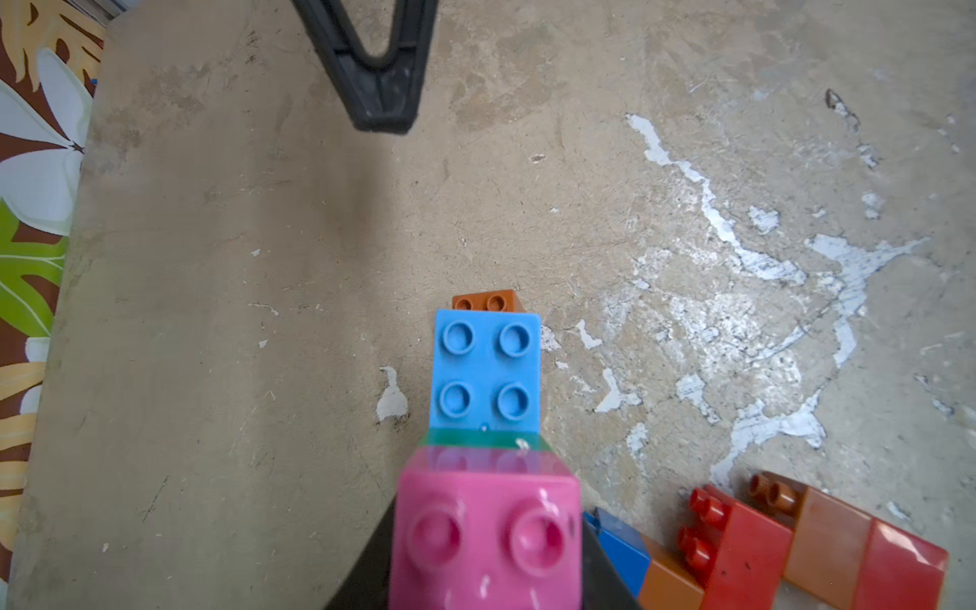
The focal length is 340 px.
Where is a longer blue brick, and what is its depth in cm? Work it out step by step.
Location: (486, 344)
Edges: (433, 368), (540, 373)
Apparent size = √((540 - 433)² + (373 - 368)²) = 107 px
Real size ≈ 3.1 cm
Distance = focal length × real size / apparent size = 340 × 3.1 / 107 = 9.9 cm
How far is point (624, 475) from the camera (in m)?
0.165
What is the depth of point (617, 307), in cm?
18.6
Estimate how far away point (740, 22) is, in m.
0.211
